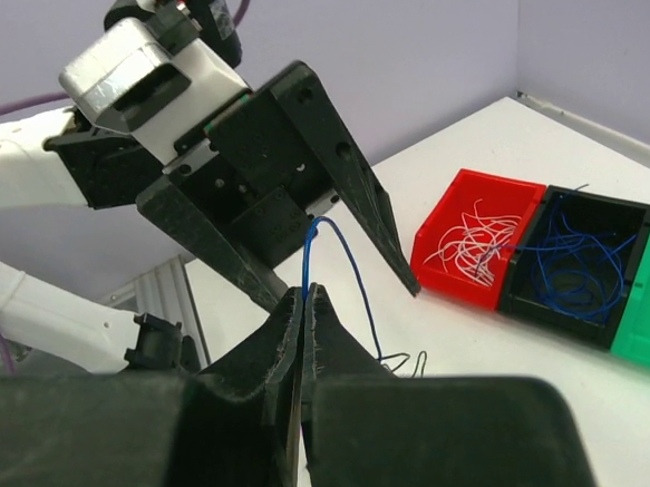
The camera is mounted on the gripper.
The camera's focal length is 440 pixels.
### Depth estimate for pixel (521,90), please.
About 87.7 cm from the camera.

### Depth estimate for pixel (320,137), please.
About 22.0 cm from the camera.

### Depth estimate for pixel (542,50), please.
About 78.8 cm from the camera.

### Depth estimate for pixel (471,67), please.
About 79.7 cm from the camera.

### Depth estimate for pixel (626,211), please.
About 51.9 cm from the camera.

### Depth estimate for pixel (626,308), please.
About 43.9 cm from the camera.

